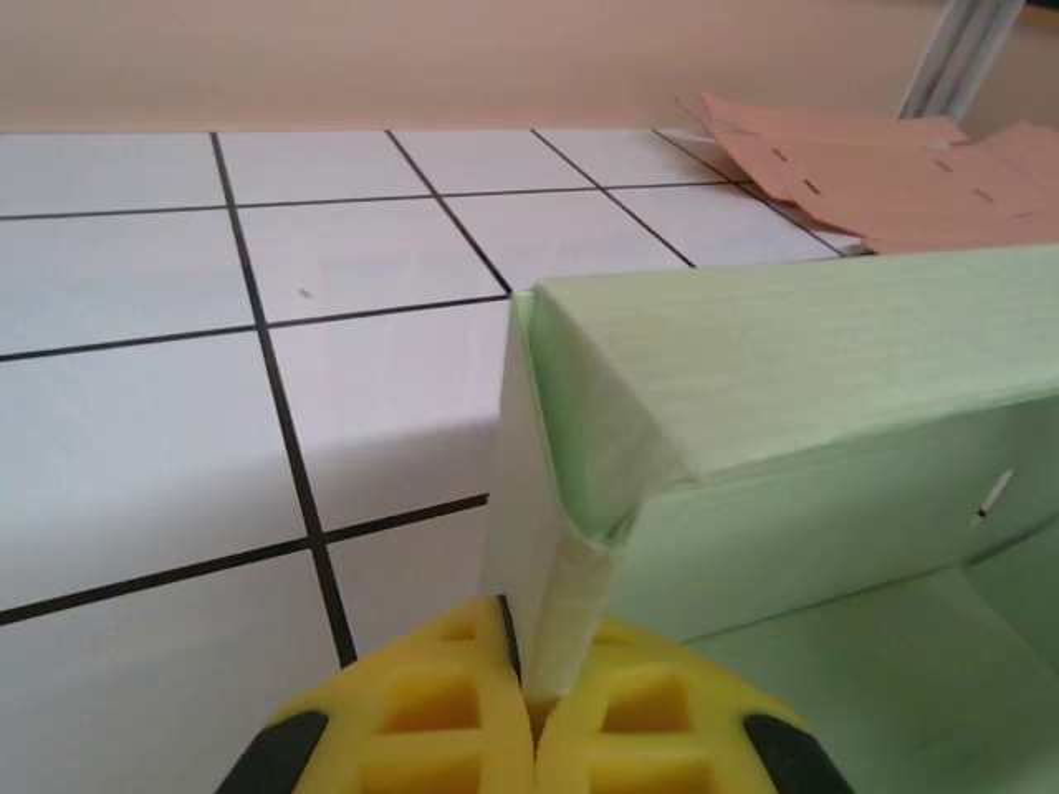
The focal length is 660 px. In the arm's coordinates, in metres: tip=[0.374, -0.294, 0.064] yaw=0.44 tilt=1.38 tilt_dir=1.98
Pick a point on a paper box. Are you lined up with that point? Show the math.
Paper box: at (877, 545)
Going straight down, the gripper lands at: (536, 638)
Error right in the picture ≈ 0.093 m
Error up in the picture ≈ 0.054 m
Picture right, in the arm's axes = (cos(yaw), sin(yaw)) = (cos(0.44), sin(0.44)) = (0.905, 0.426)
Picture up, in the arm's axes = (-sin(yaw), cos(yaw)) = (-0.426, 0.905)
Move = error right · picture right + error up · picture up = 0.093 · (0.905, 0.426) + 0.054 · (-0.426, 0.905) = (0.061, 0.088) m
Goal = tip + move = (0.374, -0.294) + (0.061, 0.088) = (0.435, -0.206) m
Distance to move = √(0.061² + 0.088²) = 0.107 m
Lined up (within 0.02 m)? 0.107 ≥ 0.02, so no
